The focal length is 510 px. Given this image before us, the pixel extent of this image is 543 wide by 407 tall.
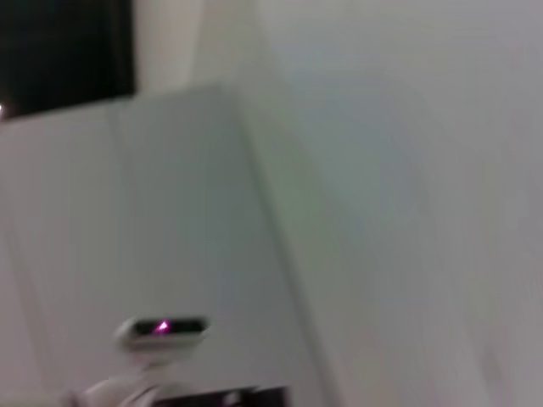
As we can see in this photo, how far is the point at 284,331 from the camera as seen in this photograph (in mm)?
953

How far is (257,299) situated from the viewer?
3.182ft

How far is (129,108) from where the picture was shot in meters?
1.094

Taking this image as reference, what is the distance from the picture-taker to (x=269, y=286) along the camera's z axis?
0.984 m

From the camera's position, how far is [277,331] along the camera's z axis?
95.1 cm

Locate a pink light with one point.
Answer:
[162,329]

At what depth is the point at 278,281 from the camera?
0.989 metres
